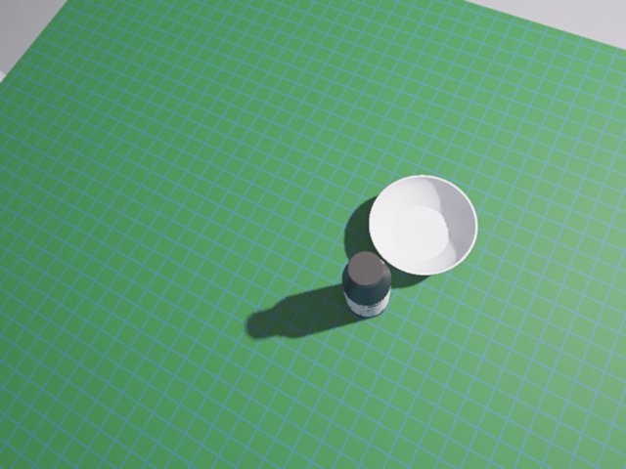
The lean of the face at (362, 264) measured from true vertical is 90°.
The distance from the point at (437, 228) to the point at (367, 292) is 0.16 m.
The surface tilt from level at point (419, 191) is 49°.
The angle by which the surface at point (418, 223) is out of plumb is 90°.
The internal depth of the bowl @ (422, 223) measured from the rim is 0.03 m.
